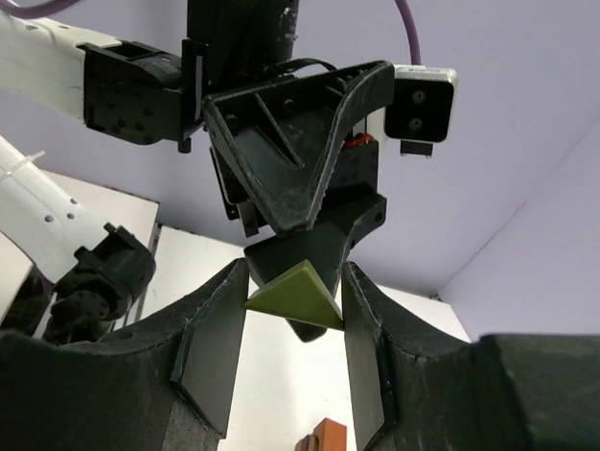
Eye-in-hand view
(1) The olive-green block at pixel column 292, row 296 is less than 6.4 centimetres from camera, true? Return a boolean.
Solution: false
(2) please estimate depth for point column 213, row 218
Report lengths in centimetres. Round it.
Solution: around 75 centimetres
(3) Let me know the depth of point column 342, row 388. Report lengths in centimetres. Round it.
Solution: around 57 centimetres
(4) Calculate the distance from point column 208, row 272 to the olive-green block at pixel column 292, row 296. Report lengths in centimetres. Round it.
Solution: around 52 centimetres
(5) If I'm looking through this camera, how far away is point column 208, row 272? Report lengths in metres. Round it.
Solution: around 0.64 metres
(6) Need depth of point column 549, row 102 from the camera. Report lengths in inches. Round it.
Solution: around 27 inches
